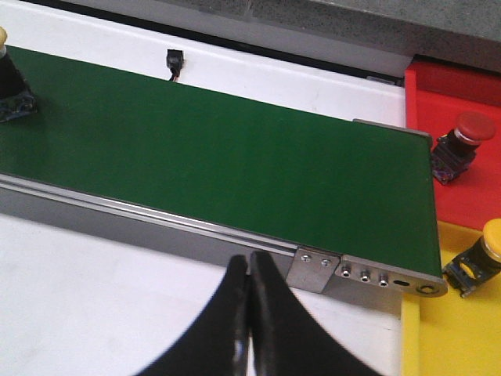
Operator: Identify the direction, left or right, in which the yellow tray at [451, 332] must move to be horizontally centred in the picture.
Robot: left
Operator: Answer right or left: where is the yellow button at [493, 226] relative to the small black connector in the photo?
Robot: right
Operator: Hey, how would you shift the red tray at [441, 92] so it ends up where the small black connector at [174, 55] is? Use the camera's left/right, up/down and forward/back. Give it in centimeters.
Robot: 35.5 to the left; 4.5 up; 1.5 back
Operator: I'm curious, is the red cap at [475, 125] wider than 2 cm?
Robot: Yes.
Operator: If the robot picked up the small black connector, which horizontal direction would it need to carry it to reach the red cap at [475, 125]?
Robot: right
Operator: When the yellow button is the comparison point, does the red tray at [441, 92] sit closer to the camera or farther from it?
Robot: farther
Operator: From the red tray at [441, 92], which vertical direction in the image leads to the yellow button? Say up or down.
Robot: down
